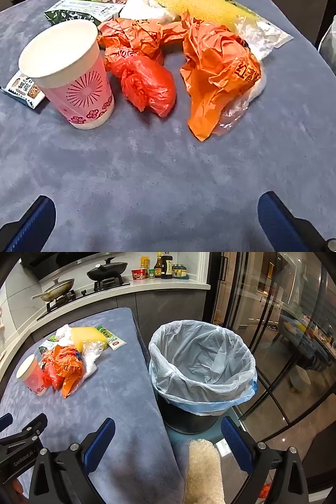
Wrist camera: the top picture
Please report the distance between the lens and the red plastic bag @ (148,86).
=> 0.207 m
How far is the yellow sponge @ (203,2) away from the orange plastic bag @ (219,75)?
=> 0.130 m
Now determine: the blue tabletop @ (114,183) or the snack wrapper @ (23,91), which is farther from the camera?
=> the snack wrapper
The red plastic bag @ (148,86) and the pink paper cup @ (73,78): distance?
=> 0.064 m
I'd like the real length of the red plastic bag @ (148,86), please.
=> 0.069 m
